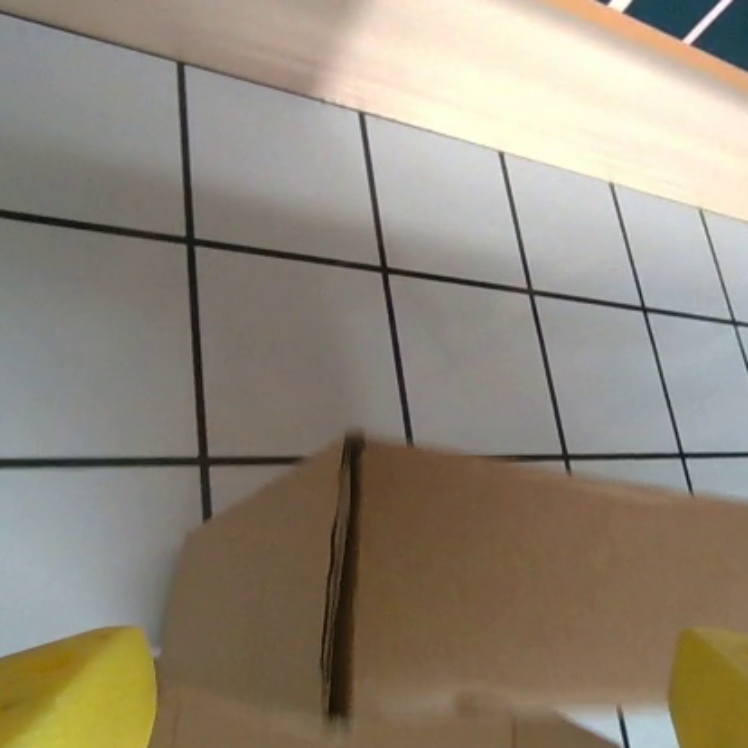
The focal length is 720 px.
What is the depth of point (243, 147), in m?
0.347
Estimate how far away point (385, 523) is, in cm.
13.1
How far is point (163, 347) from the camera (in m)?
0.294
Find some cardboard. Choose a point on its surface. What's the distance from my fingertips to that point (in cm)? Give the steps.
Where the fingertips would meet: at (410, 661), depth ≈ 9.4 cm
Cardboard: at (392, 582), depth ≈ 12.8 cm
Ahead = object depth - fingertip depth = 12.8 - 9.4 = 3.4 cm
Right of the fingertips ≈ -0.3 cm
Down from the fingertips ≈ -0.2 cm
Distance = sqrt(ahead^2 + right^2 + down^2) = sqrt(3.4^2 + (-0.3)^2 + (-0.2)^2) = 3.4 cm
